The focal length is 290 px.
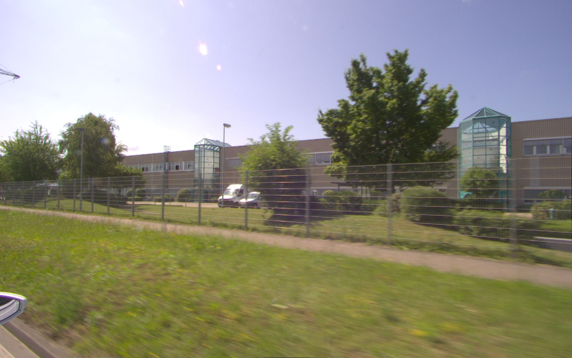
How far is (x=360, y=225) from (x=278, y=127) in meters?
5.27

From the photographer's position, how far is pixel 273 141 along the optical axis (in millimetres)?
11753

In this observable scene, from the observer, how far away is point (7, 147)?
29.6 metres

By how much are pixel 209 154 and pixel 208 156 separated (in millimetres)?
668

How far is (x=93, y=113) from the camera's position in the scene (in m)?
35.2

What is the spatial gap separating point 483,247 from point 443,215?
2.62 m

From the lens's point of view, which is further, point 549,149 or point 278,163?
point 549,149

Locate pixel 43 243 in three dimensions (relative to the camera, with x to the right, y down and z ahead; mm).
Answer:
(-6058, 1405, 7294)

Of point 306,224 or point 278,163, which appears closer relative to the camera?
point 306,224

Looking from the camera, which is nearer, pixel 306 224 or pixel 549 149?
pixel 306 224

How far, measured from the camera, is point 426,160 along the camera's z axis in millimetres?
18898

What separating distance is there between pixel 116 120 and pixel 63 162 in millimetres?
6593

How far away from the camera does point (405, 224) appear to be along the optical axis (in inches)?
360

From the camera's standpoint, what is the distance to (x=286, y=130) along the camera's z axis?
12.1m

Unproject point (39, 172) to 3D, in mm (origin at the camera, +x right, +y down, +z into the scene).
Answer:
(-24792, -1161, 29371)

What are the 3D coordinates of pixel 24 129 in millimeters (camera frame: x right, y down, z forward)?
(-27337, -5506, 30543)

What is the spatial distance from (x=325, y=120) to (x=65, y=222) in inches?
480

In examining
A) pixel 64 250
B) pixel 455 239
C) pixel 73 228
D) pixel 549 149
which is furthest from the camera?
pixel 549 149

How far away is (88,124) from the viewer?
2900cm

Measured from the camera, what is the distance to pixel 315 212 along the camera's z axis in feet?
39.1

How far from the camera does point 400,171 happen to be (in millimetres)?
15568

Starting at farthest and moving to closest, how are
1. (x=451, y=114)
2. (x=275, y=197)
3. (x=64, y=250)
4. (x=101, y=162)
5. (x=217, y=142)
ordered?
(x=217, y=142), (x=101, y=162), (x=451, y=114), (x=275, y=197), (x=64, y=250)

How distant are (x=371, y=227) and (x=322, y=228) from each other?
1.52m
